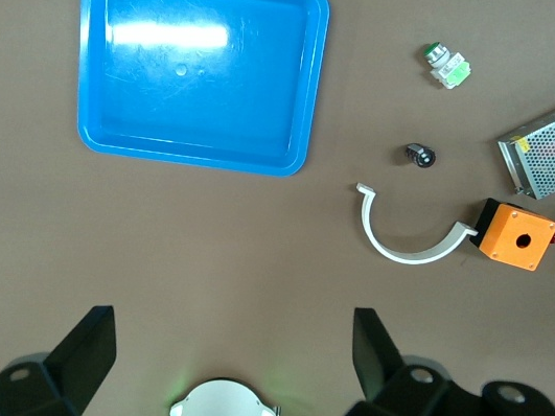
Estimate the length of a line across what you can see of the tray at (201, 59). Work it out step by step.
Actual size ~ 33.3 cm
Edge pixels: (79, 51), (317, 82)
Size in the image = sqrt((317 - 79)**2 + (82 - 51)**2) = 240 px
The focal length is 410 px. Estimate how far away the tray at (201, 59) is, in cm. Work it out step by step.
Distance from the camera = focal length * actual size / size in the image = 410 * 33.3 / 240 = 56.9 cm
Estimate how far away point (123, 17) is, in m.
0.570
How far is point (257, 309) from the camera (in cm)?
68.1
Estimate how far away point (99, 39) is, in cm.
57.1
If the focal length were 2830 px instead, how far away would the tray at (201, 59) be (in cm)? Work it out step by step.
Distance from the camera = focal length * actual size / size in the image = 2830 * 33.3 / 240 = 392.7 cm
